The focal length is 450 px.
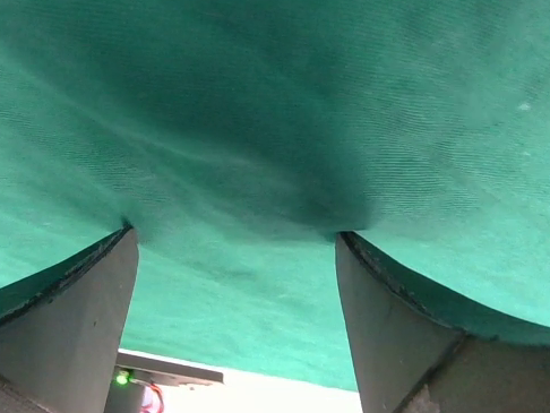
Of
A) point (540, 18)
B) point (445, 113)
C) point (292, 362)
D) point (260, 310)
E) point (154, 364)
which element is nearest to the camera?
point (540, 18)

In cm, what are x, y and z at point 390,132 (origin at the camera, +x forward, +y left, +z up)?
(10.2, -2.6, 1.7)

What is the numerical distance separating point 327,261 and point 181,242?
54 mm

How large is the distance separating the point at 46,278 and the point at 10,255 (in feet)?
0.335

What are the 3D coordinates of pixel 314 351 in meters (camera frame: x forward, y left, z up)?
(0.301, -0.026, -0.096)

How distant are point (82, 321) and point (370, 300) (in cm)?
6.7

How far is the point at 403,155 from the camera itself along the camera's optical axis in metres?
0.109

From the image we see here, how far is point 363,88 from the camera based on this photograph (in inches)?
3.56

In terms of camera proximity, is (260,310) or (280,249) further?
(260,310)

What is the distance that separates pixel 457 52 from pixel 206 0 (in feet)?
0.152

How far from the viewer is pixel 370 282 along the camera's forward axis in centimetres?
10.8

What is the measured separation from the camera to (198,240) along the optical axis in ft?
0.516

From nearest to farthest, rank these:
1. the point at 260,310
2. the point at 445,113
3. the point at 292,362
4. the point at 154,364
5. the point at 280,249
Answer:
1. the point at 445,113
2. the point at 280,249
3. the point at 260,310
4. the point at 292,362
5. the point at 154,364

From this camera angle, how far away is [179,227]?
0.149 metres

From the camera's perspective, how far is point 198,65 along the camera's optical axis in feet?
0.282

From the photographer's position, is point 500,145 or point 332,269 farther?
point 332,269

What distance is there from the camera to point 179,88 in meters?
0.092

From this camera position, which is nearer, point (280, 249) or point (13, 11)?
point (13, 11)

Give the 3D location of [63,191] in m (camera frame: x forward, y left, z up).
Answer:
(0.131, 0.064, 0.004)

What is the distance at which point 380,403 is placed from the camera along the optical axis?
101 mm

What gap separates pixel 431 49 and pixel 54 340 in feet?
0.299

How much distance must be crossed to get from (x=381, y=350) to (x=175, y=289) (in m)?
0.127

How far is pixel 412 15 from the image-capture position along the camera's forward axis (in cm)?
7.5
